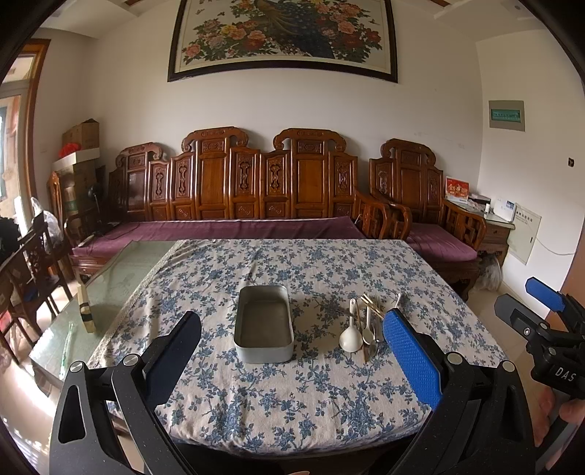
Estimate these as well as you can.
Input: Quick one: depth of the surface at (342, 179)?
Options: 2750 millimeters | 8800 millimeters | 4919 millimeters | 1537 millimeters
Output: 1537 millimeters
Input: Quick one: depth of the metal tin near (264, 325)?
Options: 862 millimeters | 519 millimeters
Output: 519 millimeters
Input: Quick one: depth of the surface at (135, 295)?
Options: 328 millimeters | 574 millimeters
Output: 574 millimeters
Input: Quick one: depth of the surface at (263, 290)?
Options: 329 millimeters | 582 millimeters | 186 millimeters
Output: 582 millimeters
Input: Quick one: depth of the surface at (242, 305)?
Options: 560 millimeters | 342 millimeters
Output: 560 millimeters
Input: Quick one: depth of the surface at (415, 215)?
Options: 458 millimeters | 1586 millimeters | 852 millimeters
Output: 1586 millimeters
